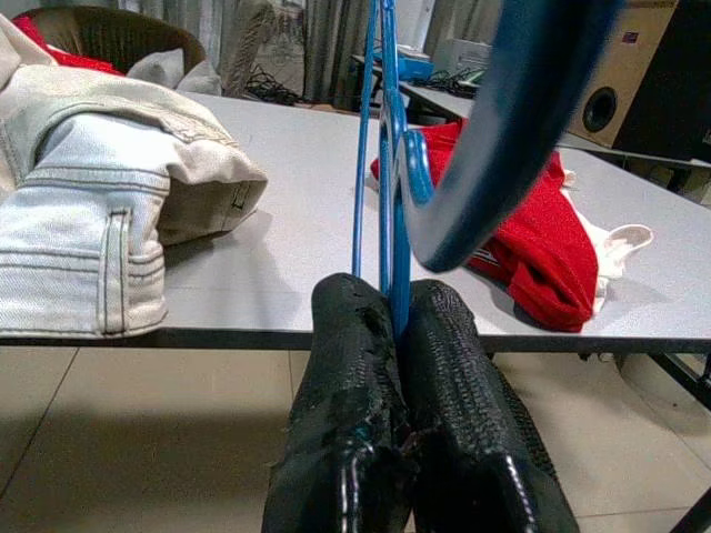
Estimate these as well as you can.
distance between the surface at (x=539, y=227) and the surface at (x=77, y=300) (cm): 32.2
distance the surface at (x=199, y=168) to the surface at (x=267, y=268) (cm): 9.2
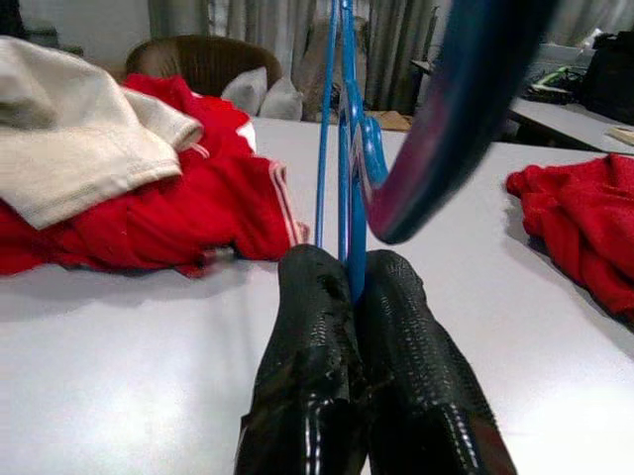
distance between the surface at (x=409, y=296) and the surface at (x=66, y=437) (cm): 19.6
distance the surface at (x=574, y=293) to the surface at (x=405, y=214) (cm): 35.7
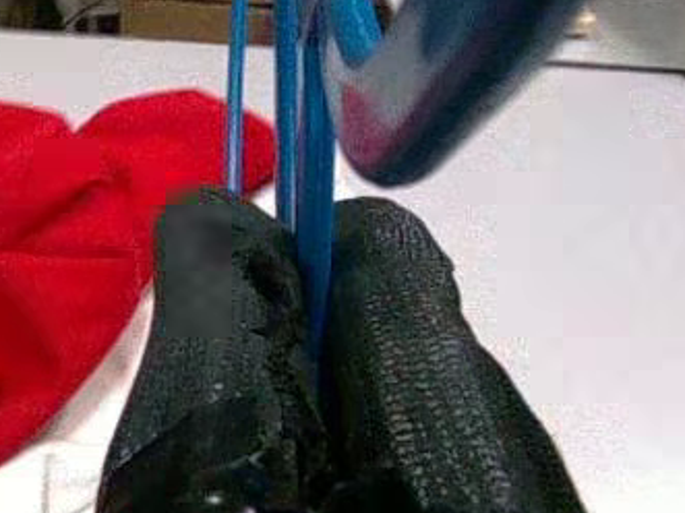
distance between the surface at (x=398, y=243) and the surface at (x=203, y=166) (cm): 30.6
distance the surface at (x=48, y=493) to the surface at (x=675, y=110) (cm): 55.1
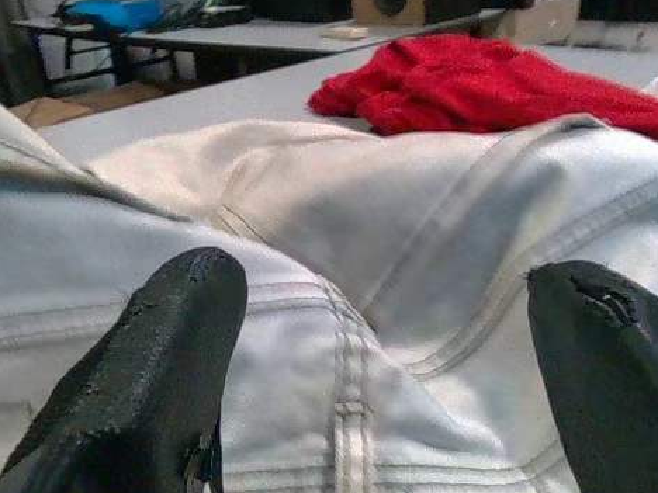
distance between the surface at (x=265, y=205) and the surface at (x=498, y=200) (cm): 9.1
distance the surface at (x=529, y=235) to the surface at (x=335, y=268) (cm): 7.0
